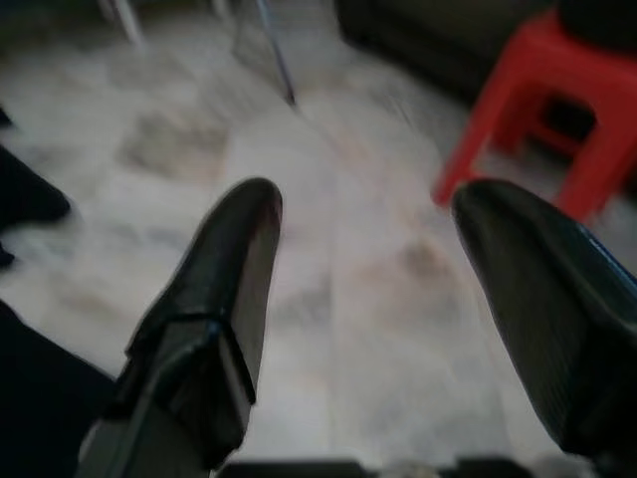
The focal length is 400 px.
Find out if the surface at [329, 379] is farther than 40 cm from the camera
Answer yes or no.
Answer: Yes.
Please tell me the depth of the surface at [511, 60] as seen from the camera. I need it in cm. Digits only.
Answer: 83.8
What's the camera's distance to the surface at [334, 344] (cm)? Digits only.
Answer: 80.9
